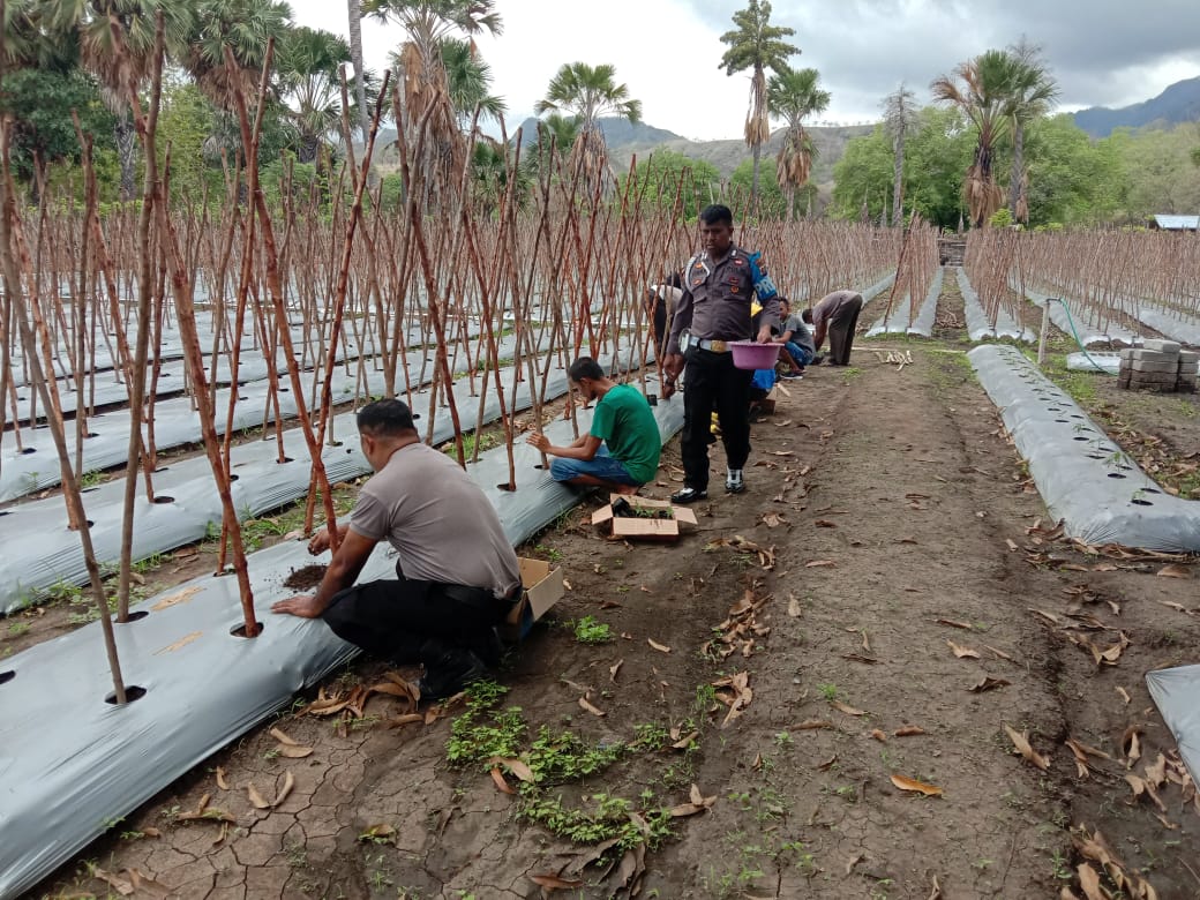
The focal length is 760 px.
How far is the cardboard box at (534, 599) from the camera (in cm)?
247.9
